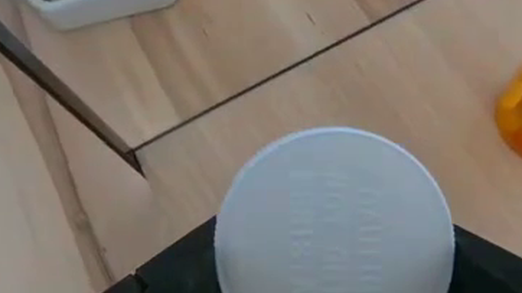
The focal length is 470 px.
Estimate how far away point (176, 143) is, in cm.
18.5
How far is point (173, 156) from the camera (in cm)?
18.3
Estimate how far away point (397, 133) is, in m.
0.182
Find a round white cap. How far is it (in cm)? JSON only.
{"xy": [336, 225], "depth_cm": 8.6}
